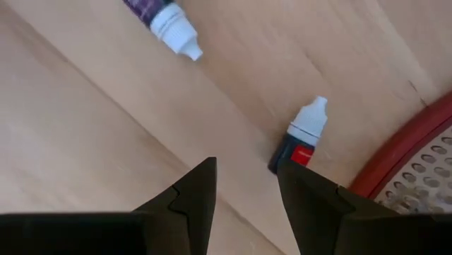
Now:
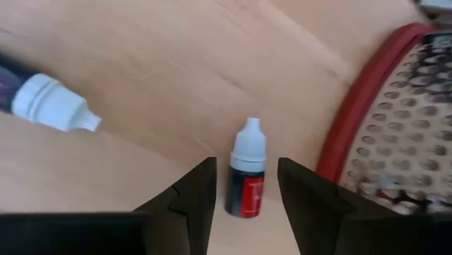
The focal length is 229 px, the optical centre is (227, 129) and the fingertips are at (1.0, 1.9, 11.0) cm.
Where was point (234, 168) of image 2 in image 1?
[290, 133]
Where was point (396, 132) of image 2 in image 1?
out of view
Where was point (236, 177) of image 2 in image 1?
[289, 141]
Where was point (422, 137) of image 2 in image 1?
out of view
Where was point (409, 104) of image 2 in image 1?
out of view
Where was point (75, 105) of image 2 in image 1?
[189, 35]
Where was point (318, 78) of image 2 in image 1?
[395, 85]
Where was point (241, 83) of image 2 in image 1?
[322, 65]
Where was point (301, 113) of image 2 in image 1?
[366, 112]
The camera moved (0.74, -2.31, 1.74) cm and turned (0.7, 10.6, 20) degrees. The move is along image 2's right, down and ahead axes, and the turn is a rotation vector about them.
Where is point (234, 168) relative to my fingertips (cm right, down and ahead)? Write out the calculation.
In image 1: (290, 133)
Lens distortion: small
Corrected for the turn = (290, 133) rotated by (-0.7, -10.6, -20) degrees = (245, 122)
Parallax in y = 122 - 168 = -46 px
Pixels from centre = 122 - 129 = -7 px
Depth = (focal length · move down - pixels from centre · move ahead) / parallax = (229 · (-2.31) - (-7) · 1.74) / (-46) = (-528.99 - (-12.18)) / (-46) = -516.81 / (-46) = 11.2 cm
Right of the camera = (x - centre x) · depth / focal length = (234 - 227) · 11.2 / 229 = 0.3 cm
Down from the camera = (y - centre y) · depth / focal length = (168 - 129) · 11.2 / 229 = 1.9 cm
From the fingertips = (right, down, depth) - fingertips = (0.3, 1.9, 11.2) - (1.0, 1.9, 11.0) = (-0.7, 0.0, 0.2) cm
Would closing now pinch that exact spot? yes
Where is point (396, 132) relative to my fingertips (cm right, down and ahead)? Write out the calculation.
In image 1: out of view, so can't triangulate
Estimated depth ≈ 12.3 cm
Right of the camera = (x - centre x) · depth / focal length = (396 - 227) · 12.3 / 229 = 9.1 cm
Down from the camera = (y - centre y) · depth / focal length = (132 - 129) · 12.3 / 229 = 0.2 cm
From the fingertips = (right, down, depth) - fingertips = (9.1, 0.2, 12.3) - (1.0, 1.9, 11.0) = (8.1, -1.7, 1.3) cm
Would closing now pinch that exact spot? no
